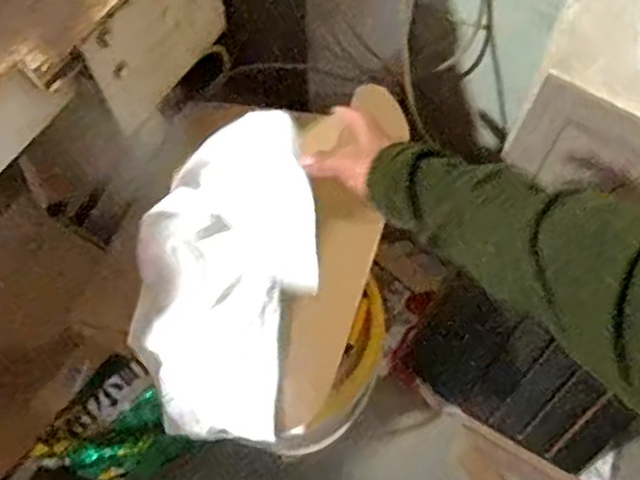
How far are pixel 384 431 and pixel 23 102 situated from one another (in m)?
0.879

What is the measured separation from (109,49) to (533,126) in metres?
0.552

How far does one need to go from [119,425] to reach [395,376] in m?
0.505

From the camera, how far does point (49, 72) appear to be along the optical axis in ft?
2.071

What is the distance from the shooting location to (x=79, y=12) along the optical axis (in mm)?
650

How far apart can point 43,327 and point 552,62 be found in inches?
34.71

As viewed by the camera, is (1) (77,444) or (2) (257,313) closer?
(2) (257,313)

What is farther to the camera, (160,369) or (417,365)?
(417,365)

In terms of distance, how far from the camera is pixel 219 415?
2.601ft

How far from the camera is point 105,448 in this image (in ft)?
3.611

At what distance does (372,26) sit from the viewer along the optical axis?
110.3cm

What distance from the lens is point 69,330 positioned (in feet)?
3.607

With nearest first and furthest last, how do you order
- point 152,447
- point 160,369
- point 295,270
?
point 295,270 < point 160,369 < point 152,447

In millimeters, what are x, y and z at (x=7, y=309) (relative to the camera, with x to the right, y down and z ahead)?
(-501, 112, 1067)

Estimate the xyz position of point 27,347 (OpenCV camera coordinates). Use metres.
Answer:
(-0.473, 0.175, 1.076)

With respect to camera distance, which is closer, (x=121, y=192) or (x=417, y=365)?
(x=121, y=192)

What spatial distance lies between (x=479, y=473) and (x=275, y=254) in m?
0.713

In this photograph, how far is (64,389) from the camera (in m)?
1.081

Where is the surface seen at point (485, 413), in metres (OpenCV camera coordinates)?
(0.314, 0.328, 1.217)

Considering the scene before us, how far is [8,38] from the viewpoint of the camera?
0.640m

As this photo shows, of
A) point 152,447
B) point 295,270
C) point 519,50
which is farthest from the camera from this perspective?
point 152,447

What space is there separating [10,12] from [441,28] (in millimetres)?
648

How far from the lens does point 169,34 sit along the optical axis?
0.724m
